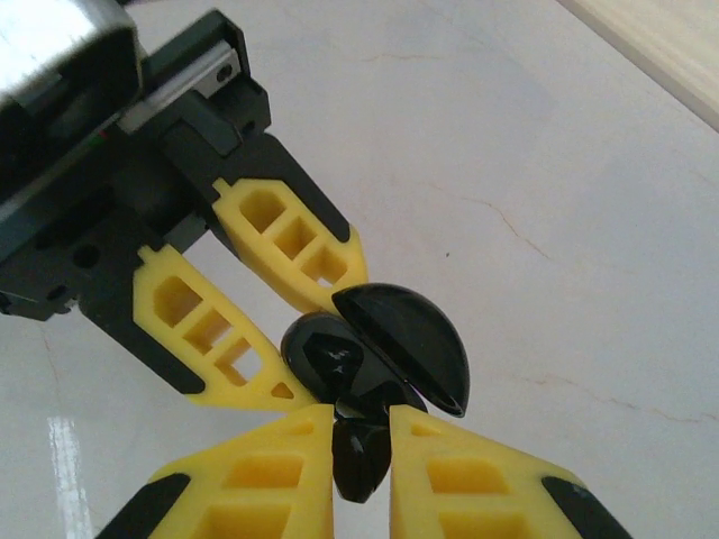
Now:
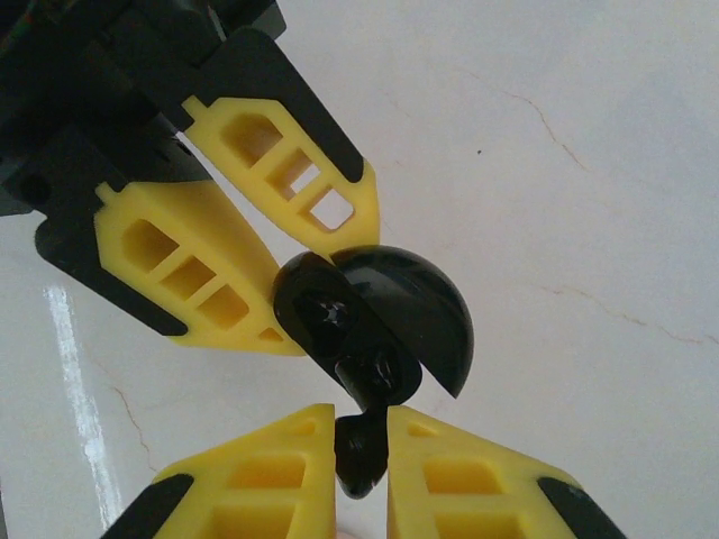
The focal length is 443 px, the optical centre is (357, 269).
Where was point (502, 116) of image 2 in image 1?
[466, 219]
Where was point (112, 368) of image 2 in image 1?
[96, 503]
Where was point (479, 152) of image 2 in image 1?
[447, 254]
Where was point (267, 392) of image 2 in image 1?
hidden
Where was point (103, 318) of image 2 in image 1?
[90, 450]
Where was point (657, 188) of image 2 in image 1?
[625, 270]
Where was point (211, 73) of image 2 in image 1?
moved
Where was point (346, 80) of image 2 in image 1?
hidden
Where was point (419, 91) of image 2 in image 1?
[387, 206]
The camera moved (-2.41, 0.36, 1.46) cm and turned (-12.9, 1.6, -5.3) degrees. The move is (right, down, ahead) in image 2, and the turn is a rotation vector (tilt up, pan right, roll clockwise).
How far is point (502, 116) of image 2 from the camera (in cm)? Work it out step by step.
Match in image 1: (466, 219)
Lens distortion: small
With the camera's turn undone = (466, 219) rotated by (12.9, -1.6, 5.3) degrees = (467, 125)
Disparity in x = 467 - 502 = -35 px
Pixels from centre = 467 - 357 = 110 px
Depth = (focal length · move right - pixels from centre · move ahead) / disparity = (443 · (-2.41) - 110 · 1.46) / (-35) = (-1067.63 - 160.6) / (-35) = -1228.23 / (-35) = 35.1 cm
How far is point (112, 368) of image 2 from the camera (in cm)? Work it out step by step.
Match in image 1: (96, 503)
Lens distortion: small
With the camera's turn undone = (96, 503) rotated by (12.9, -1.6, 5.3) degrees = (86, 367)
Disparity in x = 86 - 112 = -26 px
Pixels from centre = 86 - 357 = -271 px
Depth = (focal length · move right - pixels from centre · move ahead) / disparity = (443 · (-2.41) - (-271) · 1.46) / (-26) = (-1067.63 - (-395.66)) / (-26) = -671.97 / (-26) = 25.8 cm
